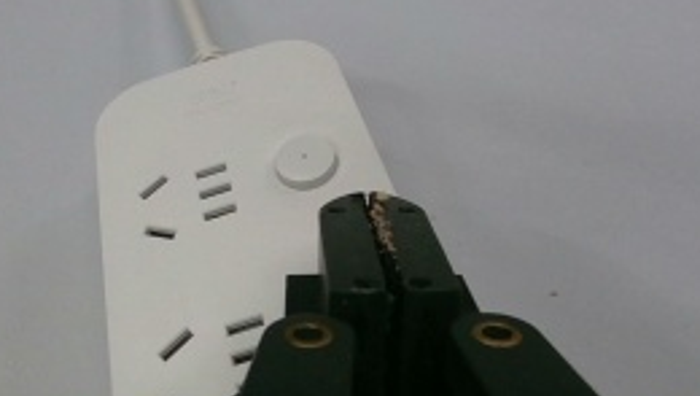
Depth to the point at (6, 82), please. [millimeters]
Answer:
228 millimeters
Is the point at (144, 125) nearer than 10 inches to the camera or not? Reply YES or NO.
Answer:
YES
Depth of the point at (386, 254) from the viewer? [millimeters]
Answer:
88 millimeters
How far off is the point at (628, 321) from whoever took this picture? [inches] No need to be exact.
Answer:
6 inches
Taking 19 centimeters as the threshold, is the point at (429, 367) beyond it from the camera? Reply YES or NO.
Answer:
NO
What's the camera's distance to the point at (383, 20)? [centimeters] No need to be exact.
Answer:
23 centimeters
